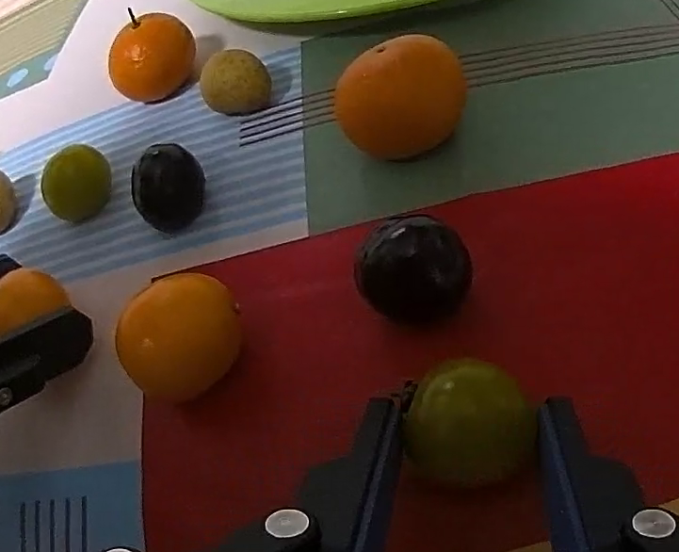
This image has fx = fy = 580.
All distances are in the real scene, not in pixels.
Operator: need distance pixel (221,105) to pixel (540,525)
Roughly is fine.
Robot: Roughly 18 cm
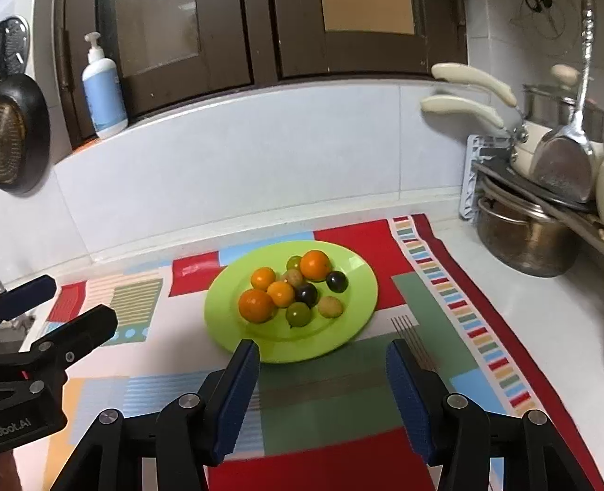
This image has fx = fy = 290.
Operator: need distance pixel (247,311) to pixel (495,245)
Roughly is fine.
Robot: Roughly 37 cm
